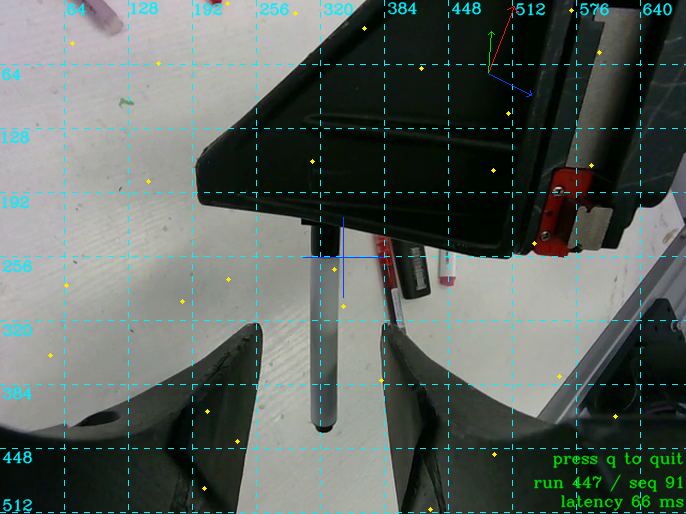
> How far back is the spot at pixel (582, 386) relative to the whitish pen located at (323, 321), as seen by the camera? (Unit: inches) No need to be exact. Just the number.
11
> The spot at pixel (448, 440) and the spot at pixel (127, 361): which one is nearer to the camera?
spot at pixel (448, 440)
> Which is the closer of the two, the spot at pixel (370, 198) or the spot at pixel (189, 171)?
spot at pixel (370, 198)
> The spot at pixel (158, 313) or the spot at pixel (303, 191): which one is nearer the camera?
spot at pixel (303, 191)
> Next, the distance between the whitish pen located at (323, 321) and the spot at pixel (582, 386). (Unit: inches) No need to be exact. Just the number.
16
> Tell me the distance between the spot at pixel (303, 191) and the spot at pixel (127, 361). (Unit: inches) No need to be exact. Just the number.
7
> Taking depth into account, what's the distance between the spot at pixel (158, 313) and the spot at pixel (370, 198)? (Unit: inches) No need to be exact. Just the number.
7
